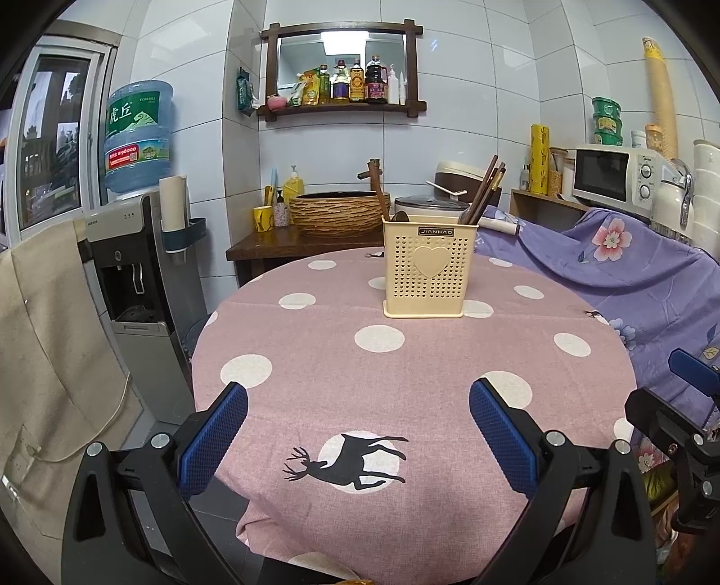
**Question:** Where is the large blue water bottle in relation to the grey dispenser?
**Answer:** The water bottle is on top of the grey dispenser.

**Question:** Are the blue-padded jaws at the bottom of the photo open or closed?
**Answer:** They are open

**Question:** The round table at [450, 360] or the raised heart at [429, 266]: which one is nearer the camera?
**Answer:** The round table, by the look of it.

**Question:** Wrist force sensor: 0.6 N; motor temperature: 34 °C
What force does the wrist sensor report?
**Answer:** The wrist sensor reports a force of 0.6 N.

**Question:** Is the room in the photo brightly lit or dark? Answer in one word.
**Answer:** Bright

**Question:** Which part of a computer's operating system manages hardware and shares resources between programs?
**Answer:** The kernel

